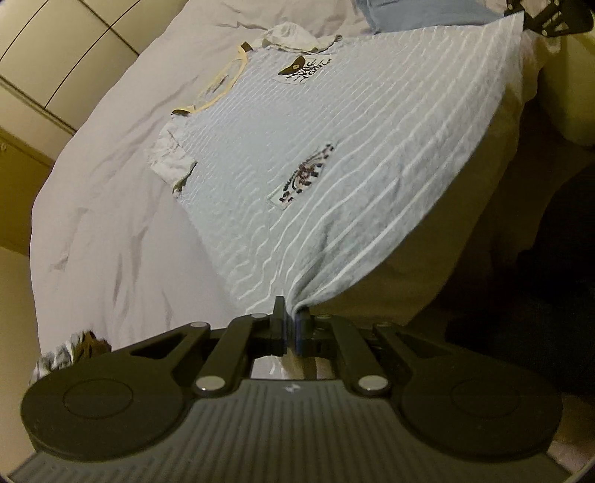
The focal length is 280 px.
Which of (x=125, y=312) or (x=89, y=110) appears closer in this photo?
(x=125, y=312)

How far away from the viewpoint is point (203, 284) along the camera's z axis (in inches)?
14.89

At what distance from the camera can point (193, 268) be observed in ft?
1.303

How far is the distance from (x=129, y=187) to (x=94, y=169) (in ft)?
0.836

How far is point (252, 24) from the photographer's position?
22.90 inches

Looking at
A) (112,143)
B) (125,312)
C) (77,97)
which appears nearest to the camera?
(125,312)

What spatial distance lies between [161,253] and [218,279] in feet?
0.488

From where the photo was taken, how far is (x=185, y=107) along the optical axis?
21.80 inches

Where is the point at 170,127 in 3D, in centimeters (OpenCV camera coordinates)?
(-27.5, -26.1, 55.1)

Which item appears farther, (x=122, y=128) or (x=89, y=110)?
(x=89, y=110)

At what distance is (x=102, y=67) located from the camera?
1.317 meters

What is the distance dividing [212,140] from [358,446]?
1.637ft

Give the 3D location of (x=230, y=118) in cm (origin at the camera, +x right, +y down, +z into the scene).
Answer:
(-11.0, -22.3, 45.9)

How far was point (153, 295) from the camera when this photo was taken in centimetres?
42.2

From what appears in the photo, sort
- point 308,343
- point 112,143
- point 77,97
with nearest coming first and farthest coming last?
point 308,343, point 112,143, point 77,97

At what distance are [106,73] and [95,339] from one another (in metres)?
1.912

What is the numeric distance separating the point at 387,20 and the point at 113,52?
1954mm

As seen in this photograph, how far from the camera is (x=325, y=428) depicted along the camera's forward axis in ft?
0.155

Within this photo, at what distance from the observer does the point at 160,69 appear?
72.0cm

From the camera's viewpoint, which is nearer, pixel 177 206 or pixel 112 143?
pixel 177 206

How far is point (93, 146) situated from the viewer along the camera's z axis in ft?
2.392

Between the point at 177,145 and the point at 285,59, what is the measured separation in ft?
0.920

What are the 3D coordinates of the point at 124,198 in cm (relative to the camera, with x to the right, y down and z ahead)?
(-37.9, -9.9, 54.3)
